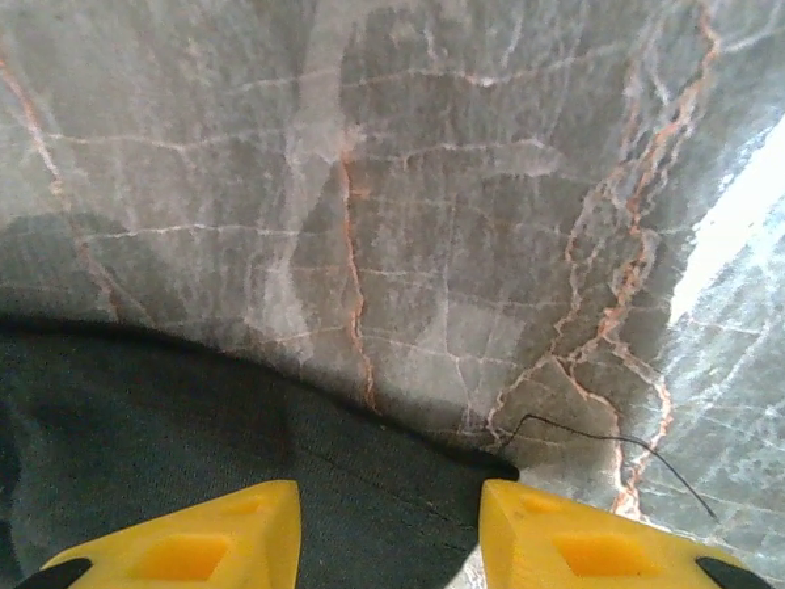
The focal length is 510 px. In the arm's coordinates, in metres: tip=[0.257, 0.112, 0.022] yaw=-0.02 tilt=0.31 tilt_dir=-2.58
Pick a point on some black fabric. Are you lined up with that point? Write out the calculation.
Black fabric: at (101, 426)
Going straight down, the gripper lands at: (396, 483)
Error right in the picture ≈ -0.060 m
Error up in the picture ≈ 0.005 m
Picture right, in the arm's axes = (cos(yaw), sin(yaw)) = (cos(-0.02), sin(-0.02)) = (1.000, -0.020)
Picture up, in the arm's axes = (-sin(yaw), cos(yaw)) = (0.020, 1.000)
Move = error right · picture right + error up · picture up = -0.060 · (1.000, -0.020) + 0.005 · (0.020, 1.000) = (-0.060, 0.006) m
Target = tip + move = (0.257, 0.112) + (-0.060, 0.006) = (0.197, 0.118) m
Length of the move = √((-0.060)² + 0.006²) = 0.060 m
Lined up (within 0.02 m)? 0.060 ≥ 0.02, so no
